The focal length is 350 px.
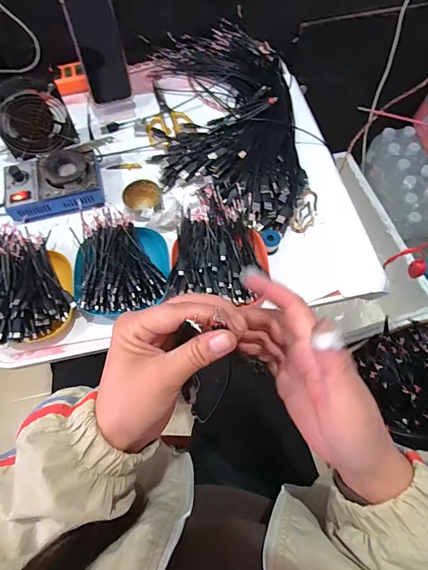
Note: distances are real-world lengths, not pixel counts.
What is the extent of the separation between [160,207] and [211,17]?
43.0 cm

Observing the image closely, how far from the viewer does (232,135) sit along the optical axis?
0.597m

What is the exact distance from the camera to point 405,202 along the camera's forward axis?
0.929 m

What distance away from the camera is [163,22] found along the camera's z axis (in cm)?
67.7

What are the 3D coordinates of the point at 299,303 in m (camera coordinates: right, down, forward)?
(0.062, 0.013, 0.253)

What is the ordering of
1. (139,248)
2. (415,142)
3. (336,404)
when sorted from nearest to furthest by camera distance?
(336,404)
(139,248)
(415,142)

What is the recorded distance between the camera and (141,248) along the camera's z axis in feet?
1.655

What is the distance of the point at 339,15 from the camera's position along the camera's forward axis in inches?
28.63

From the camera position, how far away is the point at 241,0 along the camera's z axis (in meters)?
0.674

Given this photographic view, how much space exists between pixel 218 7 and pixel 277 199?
43.6cm

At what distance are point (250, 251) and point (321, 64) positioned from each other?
67.2cm

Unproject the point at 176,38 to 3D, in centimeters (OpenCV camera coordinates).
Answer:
(-7.6, -49.0, 69.6)

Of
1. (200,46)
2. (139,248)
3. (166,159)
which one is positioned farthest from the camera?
(200,46)

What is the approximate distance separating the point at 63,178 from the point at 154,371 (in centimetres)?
43.2

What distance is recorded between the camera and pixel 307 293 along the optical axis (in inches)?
20.12

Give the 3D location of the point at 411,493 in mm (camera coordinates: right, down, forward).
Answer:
(127, 134, 223)

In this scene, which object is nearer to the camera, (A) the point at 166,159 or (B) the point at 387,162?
(A) the point at 166,159

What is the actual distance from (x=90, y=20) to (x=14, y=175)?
0.954 feet

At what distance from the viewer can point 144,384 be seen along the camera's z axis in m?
0.227

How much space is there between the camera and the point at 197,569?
8.82 inches

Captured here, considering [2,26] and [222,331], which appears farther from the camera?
[2,26]

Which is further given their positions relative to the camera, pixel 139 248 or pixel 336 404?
pixel 139 248

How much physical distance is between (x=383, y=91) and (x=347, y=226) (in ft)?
1.798
